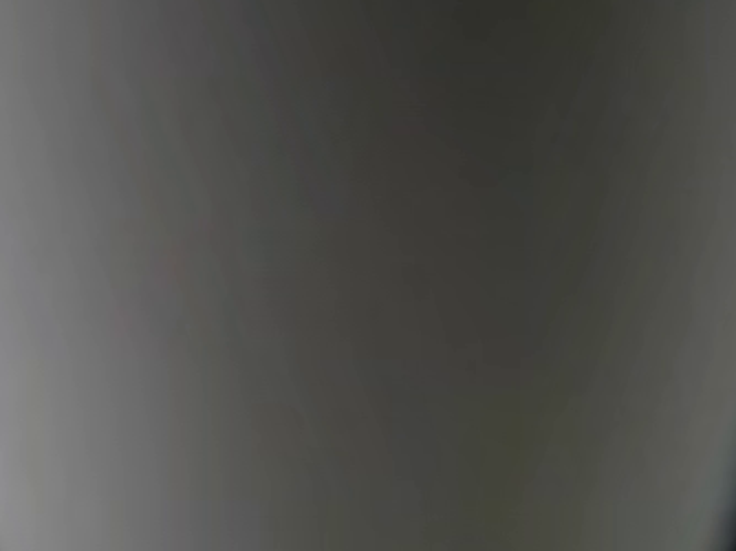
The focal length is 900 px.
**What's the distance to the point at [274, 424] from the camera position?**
Around 2.2 in.

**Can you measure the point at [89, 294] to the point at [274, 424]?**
It comes to 0.5 in.

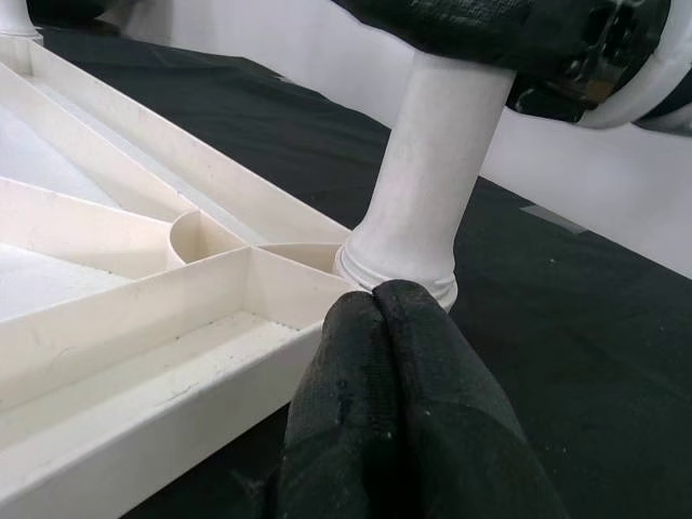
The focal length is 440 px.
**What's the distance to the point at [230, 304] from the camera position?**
Around 7.2 in.

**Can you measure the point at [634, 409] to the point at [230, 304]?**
It comes to 8.3 in.

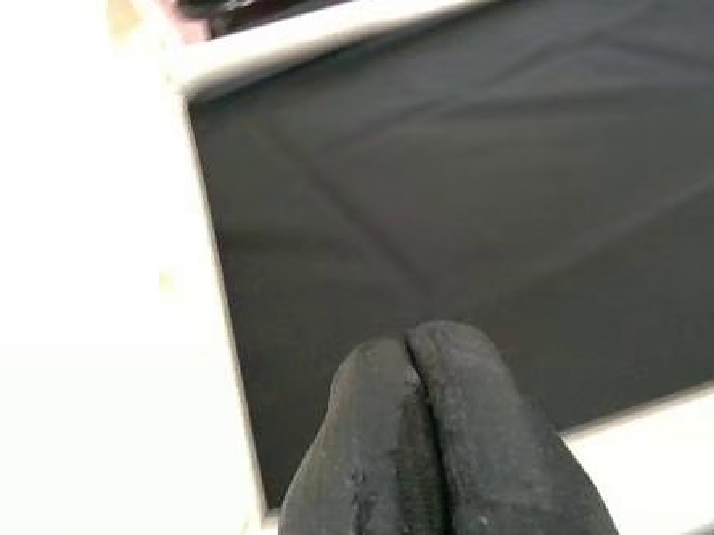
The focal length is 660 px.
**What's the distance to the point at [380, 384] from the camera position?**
Around 2.9 in.

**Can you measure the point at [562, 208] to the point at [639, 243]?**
It comes to 2.0 in.

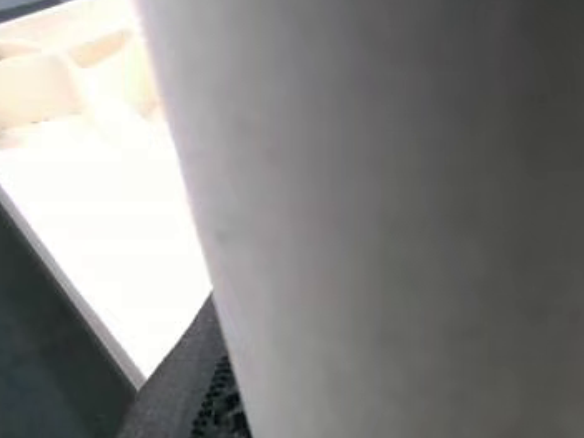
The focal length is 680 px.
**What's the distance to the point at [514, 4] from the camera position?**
Around 1.5 in.

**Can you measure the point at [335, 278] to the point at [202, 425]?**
It comes to 0.9 in.

